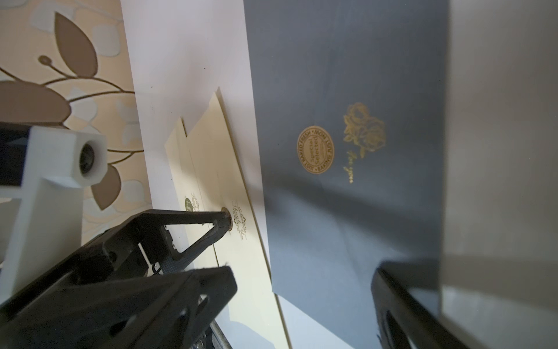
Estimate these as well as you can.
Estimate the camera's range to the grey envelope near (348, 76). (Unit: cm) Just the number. 9.2
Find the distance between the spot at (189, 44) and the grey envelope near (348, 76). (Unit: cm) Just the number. 19.0
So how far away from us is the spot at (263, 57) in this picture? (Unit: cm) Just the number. 13.0
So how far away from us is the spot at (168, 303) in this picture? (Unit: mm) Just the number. 76
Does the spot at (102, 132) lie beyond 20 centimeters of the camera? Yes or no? Yes.
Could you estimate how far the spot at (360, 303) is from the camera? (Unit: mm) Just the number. 107
